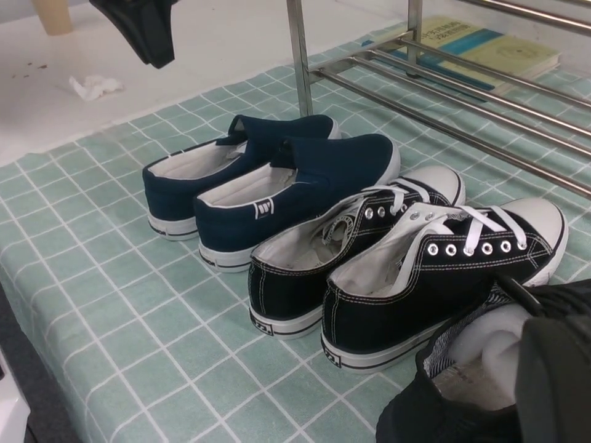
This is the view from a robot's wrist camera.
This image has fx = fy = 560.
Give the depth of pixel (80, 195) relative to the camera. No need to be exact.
70 cm
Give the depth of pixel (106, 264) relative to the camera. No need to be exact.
60 cm
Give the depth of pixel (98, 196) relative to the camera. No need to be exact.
70 cm
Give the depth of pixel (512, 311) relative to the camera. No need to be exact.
38 cm
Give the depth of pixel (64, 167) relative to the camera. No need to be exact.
76 cm
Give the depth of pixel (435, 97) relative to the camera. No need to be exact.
84 cm
